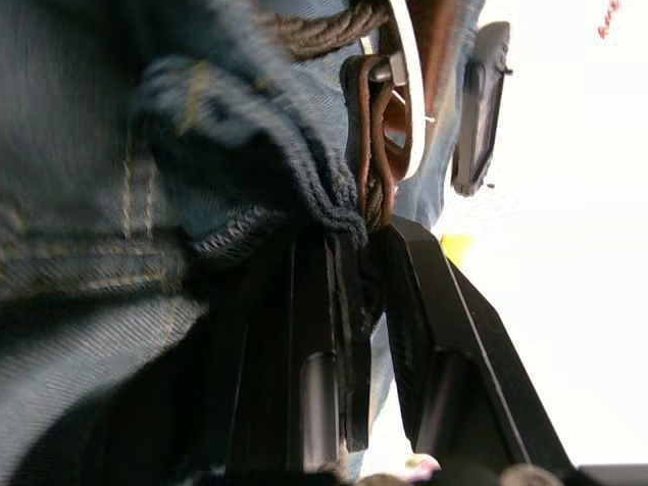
1. closest to cam between the buckle at pixel column 408, row 79 and point column 630, row 239?
the buckle at pixel column 408, row 79
2. Point column 377, row 143 is how far from the camera?
81 millimetres
3. At what distance from the camera does point column 112, row 238 appear?
78 millimetres
4. Along the viewing direction, how far away is point column 69, row 98?
68 millimetres
5. What depth does the camera see point column 123, row 239 at?
80 millimetres
6. What distance is point column 487, row 330 from the camera at?
64 millimetres
7. Estimate the camera's range to point column 148, row 161.
79 millimetres
